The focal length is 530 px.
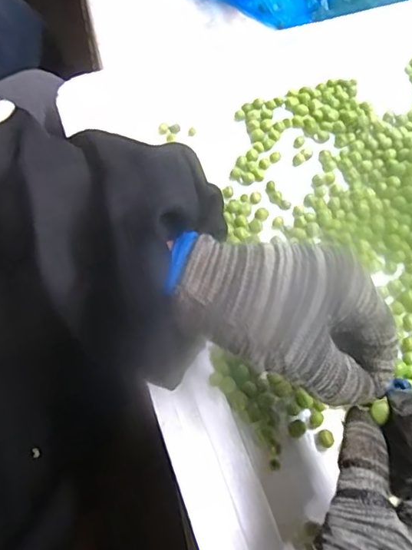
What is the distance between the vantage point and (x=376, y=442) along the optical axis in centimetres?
25.1

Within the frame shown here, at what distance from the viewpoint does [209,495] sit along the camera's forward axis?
1.005 feet

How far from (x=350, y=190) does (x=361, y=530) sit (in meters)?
0.26

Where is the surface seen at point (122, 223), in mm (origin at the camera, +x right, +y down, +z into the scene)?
(-35, -22, 225)

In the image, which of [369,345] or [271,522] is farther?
[271,522]

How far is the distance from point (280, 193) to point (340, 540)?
0.25 meters

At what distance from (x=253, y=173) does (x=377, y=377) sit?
0.675ft

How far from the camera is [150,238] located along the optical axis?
0.711 ft

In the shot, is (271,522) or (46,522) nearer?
(271,522)

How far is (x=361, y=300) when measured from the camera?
0.25 meters

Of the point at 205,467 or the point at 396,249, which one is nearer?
the point at 205,467

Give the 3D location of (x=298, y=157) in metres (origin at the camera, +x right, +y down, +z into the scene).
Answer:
(0.074, -0.095, 0.421)

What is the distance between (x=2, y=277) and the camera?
0.30 metres

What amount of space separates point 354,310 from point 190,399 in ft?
0.42

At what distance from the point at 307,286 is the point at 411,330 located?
162mm

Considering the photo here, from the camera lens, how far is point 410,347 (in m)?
0.36

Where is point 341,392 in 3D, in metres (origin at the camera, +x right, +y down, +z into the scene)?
(0.062, 0.053, 0.244)

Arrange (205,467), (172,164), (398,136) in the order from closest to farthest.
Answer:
1. (172,164)
2. (205,467)
3. (398,136)

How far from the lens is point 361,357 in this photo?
263 mm

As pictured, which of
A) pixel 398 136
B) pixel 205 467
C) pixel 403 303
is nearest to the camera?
pixel 205 467

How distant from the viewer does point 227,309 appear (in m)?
0.24

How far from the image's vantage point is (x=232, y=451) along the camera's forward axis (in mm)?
334

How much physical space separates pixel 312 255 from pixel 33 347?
29.7 cm
